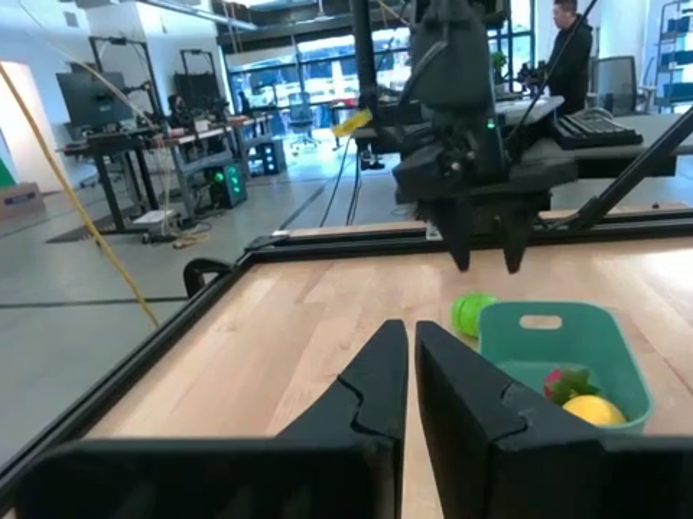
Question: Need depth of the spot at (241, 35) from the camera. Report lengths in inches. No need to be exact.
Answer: about 194 in

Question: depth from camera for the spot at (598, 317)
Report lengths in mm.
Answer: about 355 mm

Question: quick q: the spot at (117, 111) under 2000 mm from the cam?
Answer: no

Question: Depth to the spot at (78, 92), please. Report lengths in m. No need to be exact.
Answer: about 3.62 m

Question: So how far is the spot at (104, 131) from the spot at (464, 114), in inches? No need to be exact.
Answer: about 159 in

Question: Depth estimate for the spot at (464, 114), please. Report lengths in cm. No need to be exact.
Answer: about 34 cm

